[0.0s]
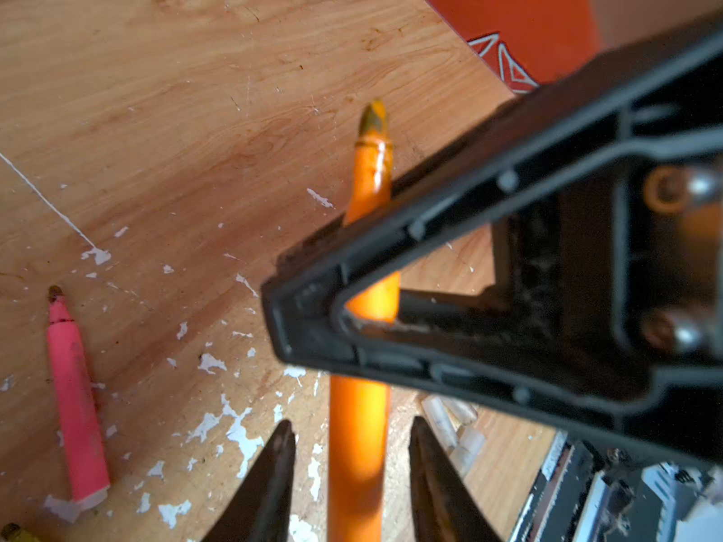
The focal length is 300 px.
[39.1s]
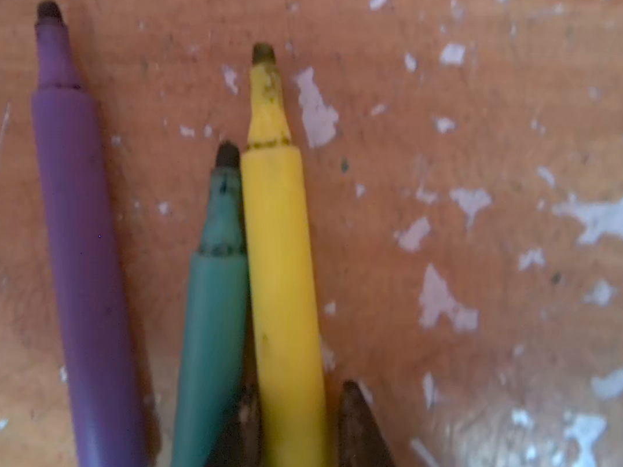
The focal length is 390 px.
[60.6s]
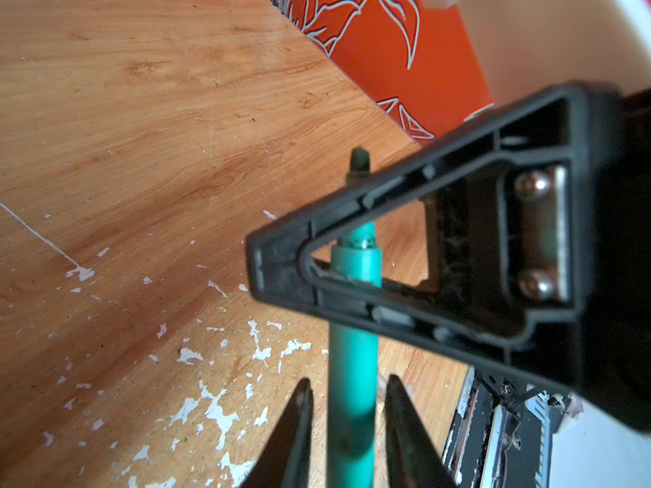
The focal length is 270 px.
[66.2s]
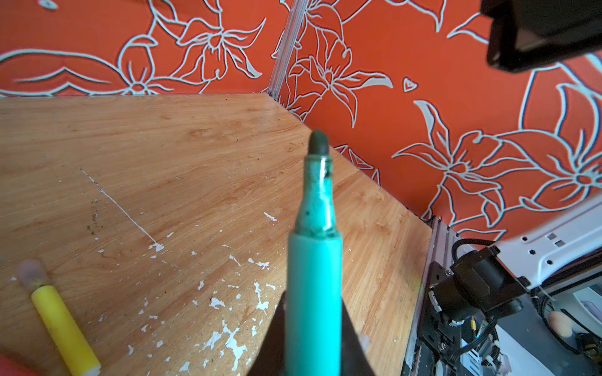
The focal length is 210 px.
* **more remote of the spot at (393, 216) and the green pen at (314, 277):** spot at (393, 216)
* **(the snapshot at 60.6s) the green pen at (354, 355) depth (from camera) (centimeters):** 8.1
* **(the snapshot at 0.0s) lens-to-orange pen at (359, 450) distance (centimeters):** 8.4
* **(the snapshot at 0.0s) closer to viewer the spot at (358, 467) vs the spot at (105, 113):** spot at (358, 467)
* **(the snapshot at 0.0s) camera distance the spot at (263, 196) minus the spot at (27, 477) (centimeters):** 10.5
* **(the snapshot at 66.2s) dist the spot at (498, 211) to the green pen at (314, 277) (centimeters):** 74.7
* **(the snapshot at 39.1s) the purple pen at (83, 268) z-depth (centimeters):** 9.6
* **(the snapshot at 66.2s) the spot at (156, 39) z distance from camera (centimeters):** 48.1
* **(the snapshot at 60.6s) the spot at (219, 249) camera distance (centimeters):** 29.2
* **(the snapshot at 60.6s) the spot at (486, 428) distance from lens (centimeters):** 31.1
